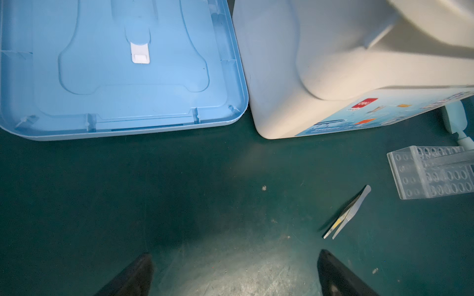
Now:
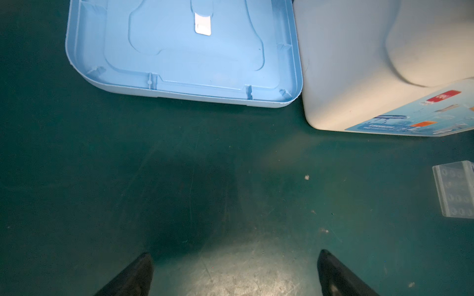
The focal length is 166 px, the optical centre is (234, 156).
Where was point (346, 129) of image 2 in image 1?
[296, 135]
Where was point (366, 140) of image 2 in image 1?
[321, 139]
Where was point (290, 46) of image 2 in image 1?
[234, 60]
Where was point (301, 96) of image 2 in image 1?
[249, 109]
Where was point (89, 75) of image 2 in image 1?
[19, 128]
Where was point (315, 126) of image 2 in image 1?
[266, 137]
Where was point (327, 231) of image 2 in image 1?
[289, 237]
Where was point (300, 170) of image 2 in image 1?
[256, 183]
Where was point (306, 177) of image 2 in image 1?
[264, 188]
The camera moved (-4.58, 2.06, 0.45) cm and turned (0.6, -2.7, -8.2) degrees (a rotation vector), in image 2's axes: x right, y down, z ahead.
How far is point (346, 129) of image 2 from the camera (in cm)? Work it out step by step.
In image 1: (296, 135)
Lens distortion: small
Without the rotation = (296, 135) rotated by (-0.6, 2.7, 8.2) degrees = (307, 146)
Disparity in x = 307 - 346 = -39 px
Pixels from centre = 307 - 234 = 73 px
Depth = (focal length * move right - pixels from centre * move ahead) / disparity = (166 * (-4.58) - 73 * 0.45) / (-39) = (-760.28 - 32.85) / (-39) = -793.13 / (-39) = 20.3 cm
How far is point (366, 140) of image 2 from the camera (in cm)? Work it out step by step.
In image 1: (321, 139)
Lens distortion: small
Without the rotation = (321, 139) rotated by (-0.6, 2.7, 8.2) degrees = (333, 154)
Disparity in x = 333 - 366 = -33 px
Pixels from centre = 333 - 234 = 99 px
Depth = (focal length * move right - pixels from centre * move ahead) / disparity = (166 * (-4.58) - 99 * 0.45) / (-33) = (-760.28 - 44.55) / (-33) = -804.83 / (-33) = 24.4 cm
